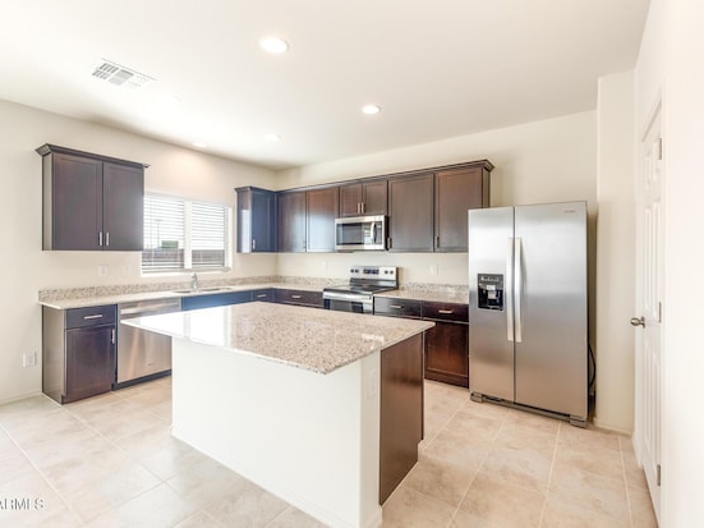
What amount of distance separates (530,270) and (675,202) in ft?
5.26

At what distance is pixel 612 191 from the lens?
2628 millimetres

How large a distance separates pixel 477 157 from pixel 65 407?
4.84 m

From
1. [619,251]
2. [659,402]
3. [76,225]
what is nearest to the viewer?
[659,402]

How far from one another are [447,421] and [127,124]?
14.5 ft

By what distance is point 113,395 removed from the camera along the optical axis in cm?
353

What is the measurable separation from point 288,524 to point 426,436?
4.07 feet

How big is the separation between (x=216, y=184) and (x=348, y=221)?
2.03m

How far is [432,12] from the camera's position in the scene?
6.55ft

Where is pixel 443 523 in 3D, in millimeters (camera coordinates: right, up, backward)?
(479, -1341, -1777)

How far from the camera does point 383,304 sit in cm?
402

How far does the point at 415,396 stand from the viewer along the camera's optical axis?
87.7 inches

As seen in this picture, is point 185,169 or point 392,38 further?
point 185,169

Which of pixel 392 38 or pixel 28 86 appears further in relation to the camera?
pixel 28 86

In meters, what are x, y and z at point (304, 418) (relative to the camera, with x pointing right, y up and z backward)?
(-0.25, -0.83, -1.88)

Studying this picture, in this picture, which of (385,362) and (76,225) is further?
(76,225)

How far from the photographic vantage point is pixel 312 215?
5098 millimetres

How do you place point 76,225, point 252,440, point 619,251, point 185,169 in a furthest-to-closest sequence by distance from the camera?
point 185,169
point 76,225
point 619,251
point 252,440

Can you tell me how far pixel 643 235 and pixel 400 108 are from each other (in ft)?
7.34

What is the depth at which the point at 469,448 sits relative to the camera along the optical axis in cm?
247

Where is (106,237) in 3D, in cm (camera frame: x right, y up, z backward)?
(-255, 28, -374)

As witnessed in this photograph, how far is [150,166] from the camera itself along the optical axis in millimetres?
4263

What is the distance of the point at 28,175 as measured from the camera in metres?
3.50
